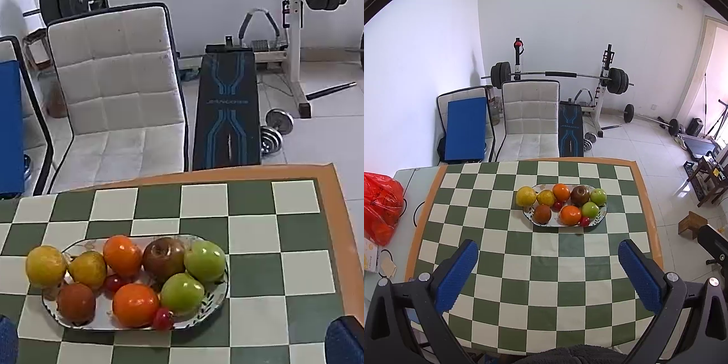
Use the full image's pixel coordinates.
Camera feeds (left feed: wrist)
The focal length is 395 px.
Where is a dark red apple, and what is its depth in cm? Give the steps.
Position in the image: (164, 258)
Edge pixels: (163, 237), (163, 282)
Apparent span = 282 - 237 = 45 px
Physical span: about 6.3 cm
Distance from the camera = focal length * physical span / apparent span = 395 * 6.3 / 45 = 55.3 cm
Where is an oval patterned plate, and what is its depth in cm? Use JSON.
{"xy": [217, 295], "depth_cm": 53.0}
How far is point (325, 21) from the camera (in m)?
2.10
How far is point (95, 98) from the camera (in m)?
1.27
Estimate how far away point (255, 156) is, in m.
1.61
